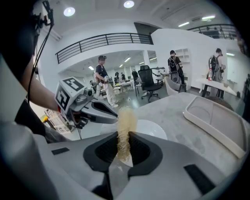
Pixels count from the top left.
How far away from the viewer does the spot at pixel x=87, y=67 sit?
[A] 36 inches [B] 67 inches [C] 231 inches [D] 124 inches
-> D
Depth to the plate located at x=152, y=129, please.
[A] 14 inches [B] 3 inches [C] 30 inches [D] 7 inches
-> D
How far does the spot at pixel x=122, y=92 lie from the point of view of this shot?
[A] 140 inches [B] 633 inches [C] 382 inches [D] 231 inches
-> A
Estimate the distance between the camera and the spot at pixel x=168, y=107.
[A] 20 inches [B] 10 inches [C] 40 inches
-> B
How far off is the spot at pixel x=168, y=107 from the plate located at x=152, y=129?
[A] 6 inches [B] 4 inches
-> A
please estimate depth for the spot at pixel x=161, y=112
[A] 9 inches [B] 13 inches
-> A
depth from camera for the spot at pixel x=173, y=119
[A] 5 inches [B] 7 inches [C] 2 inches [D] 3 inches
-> B
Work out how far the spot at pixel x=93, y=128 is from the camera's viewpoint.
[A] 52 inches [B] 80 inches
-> A
